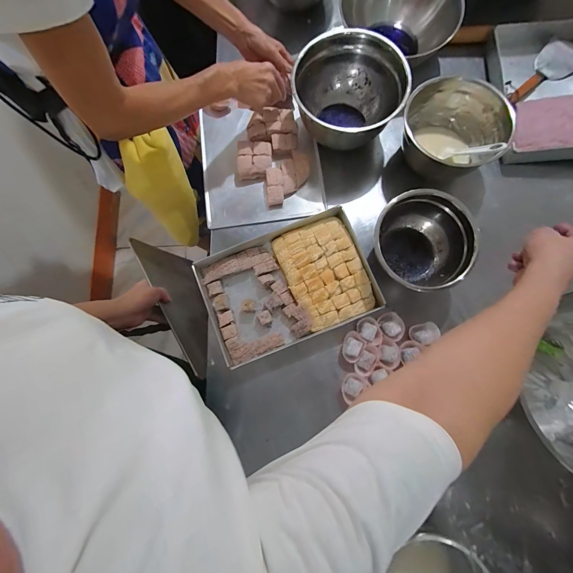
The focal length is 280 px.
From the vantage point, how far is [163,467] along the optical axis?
191mm

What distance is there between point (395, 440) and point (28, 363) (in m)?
0.266

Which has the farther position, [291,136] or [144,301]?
[291,136]

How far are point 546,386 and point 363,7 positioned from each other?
0.867m

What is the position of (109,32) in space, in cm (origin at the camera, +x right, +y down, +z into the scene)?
(-24.4, -35.0, 38.7)

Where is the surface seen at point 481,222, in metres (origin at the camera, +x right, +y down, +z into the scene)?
(0.408, -0.134, 0.588)

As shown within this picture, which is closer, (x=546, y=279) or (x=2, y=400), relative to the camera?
(x=2, y=400)

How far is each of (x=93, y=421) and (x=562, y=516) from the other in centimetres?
77.5

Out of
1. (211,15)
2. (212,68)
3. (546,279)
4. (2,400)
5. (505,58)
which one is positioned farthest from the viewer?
(505,58)

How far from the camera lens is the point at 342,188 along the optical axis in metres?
0.649

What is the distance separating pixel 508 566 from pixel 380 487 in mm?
537

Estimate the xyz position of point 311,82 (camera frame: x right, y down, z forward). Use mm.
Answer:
(53, -429, 592)

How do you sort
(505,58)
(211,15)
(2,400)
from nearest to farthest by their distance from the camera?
(2,400) < (211,15) < (505,58)

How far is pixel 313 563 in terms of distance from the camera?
0.486 ft

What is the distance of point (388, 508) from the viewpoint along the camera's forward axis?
0.177m

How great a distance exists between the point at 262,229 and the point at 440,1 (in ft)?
1.895

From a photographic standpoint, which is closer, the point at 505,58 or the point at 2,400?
the point at 2,400

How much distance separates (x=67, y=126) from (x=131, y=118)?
157 millimetres

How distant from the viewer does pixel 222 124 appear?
63.7 cm

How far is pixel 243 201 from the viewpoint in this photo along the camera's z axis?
60.1 cm

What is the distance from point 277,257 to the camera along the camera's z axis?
0.552 meters

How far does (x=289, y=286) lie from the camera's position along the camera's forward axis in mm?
542

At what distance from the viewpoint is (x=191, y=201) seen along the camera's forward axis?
644mm
